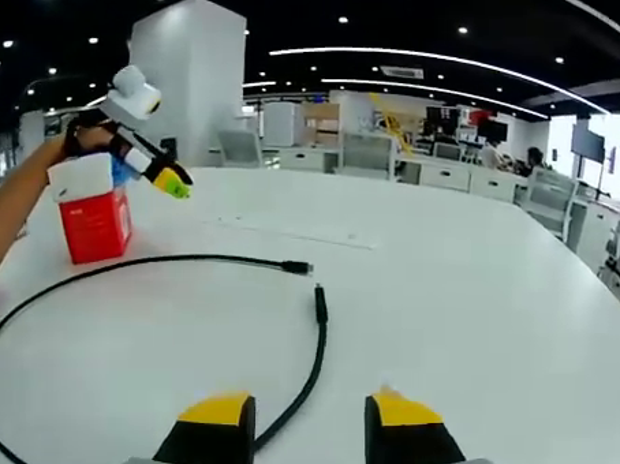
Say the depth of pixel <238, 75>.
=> 308.3 centimetres.
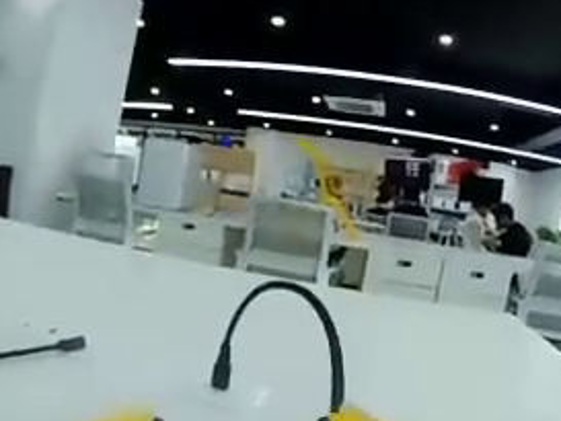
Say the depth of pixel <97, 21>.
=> 298.3 centimetres.
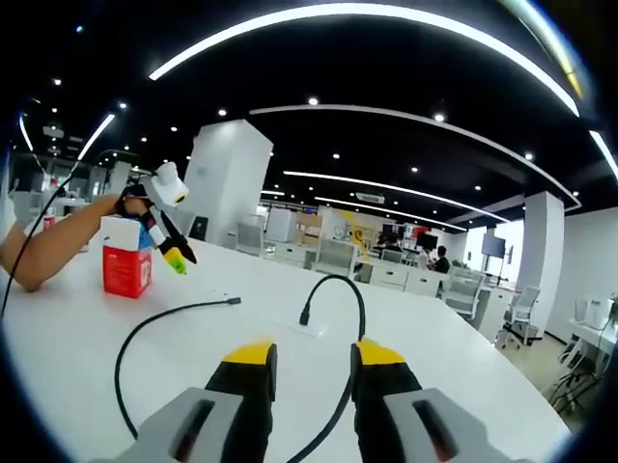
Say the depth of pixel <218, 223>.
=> 276.7 centimetres.
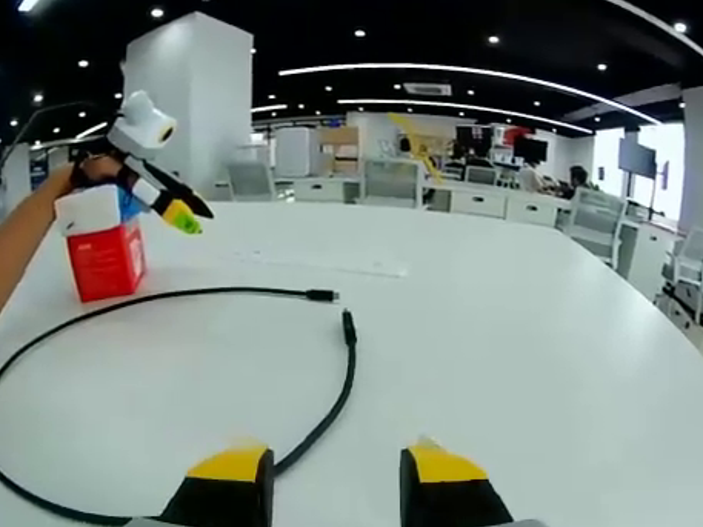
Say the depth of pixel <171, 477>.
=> 12.8 centimetres.
